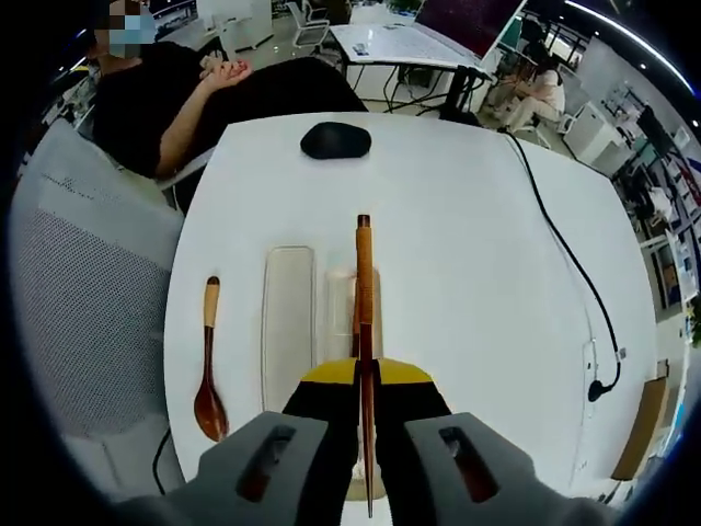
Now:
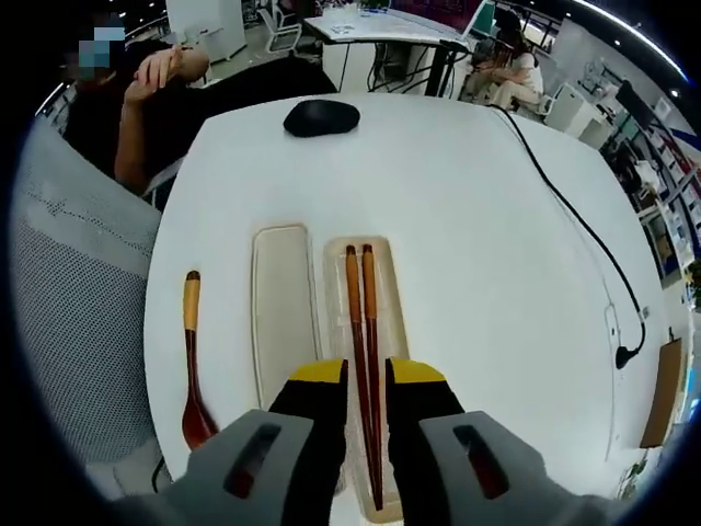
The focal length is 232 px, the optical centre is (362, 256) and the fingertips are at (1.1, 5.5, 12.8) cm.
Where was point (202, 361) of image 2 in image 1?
[217, 353]
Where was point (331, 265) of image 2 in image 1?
[330, 288]
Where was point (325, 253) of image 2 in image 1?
[326, 277]
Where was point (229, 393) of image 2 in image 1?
[237, 383]
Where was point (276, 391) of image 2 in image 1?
[288, 391]
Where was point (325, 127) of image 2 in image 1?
[338, 151]
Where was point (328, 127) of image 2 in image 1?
[341, 151]
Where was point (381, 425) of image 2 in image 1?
[371, 427]
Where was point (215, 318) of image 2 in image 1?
[230, 319]
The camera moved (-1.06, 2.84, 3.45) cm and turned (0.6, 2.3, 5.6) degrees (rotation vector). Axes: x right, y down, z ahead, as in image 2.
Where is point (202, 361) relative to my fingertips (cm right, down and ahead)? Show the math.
Same point in image 1: (217, 353)
Lens distortion: too large to triangulate
Depth by eye ~ 14.7 cm
Right of the camera ~ -13.5 cm
Down from the camera ~ 8.9 cm
Offset = (right, down, depth) - fingertips = (-13.5, 8.9, 14.7) - (1.1, 5.5, 12.8) = (-14.6, 3.4, 1.9) cm
Between the fingers? no
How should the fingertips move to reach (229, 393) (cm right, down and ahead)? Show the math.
Same point in image 1: (237, 383)
Lens distortion: too large to triangulate
Depth by eye ~ 13.9 cm
Right of the camera ~ -10.7 cm
Down from the camera ~ 11.1 cm
Offset = (right, down, depth) - fingertips = (-10.7, 11.1, 13.9) - (1.1, 5.5, 12.8) = (-11.8, 5.6, 1.1) cm
Between the fingers? no
